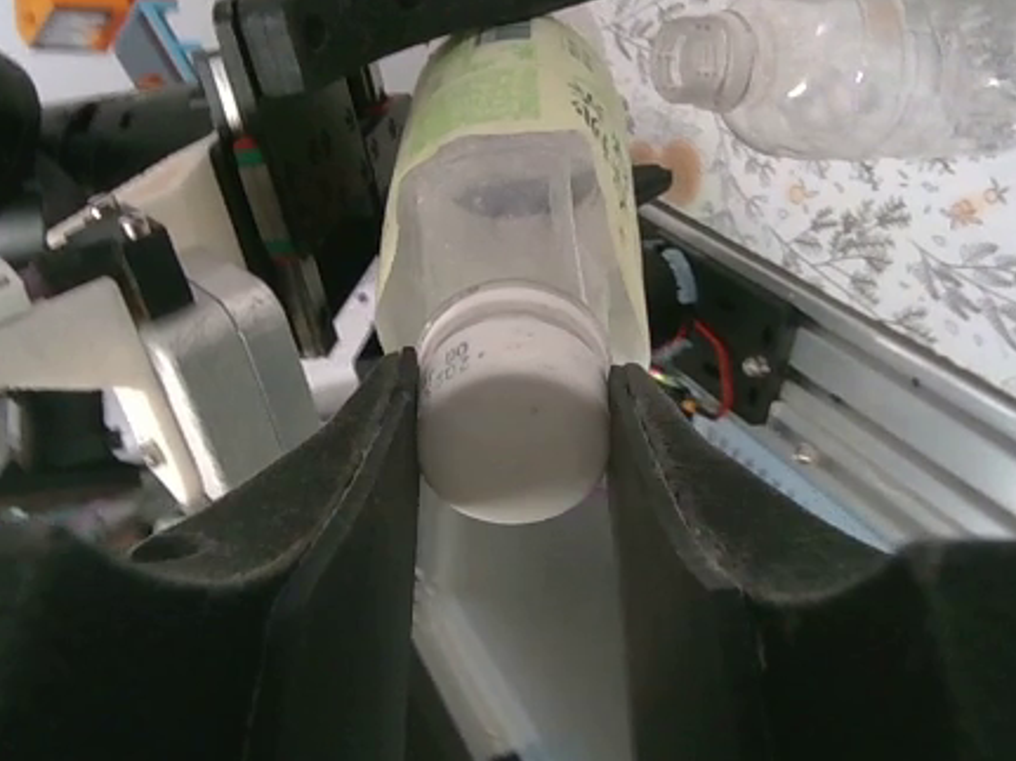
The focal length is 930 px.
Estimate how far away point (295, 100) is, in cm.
21.9
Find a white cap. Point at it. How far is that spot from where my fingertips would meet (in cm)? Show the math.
Where the fingertips would meet: pixel (519, 377), depth ≈ 14.9 cm
White cap: pixel (512, 354), depth ≈ 13.7 cm
Ahead = object depth - fingertip depth = 13.7 - 14.9 = -1.2 cm
Right of the fingertips ≈ -0.1 cm
Down from the fingertips ≈ -0.5 cm
Distance = sqrt(ahead^2 + right^2 + down^2) = sqrt((-1.2)^2 + (-0.1)^2 + (-0.5)^2) = 1.3 cm
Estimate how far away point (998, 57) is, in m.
0.364
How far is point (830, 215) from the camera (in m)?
0.448
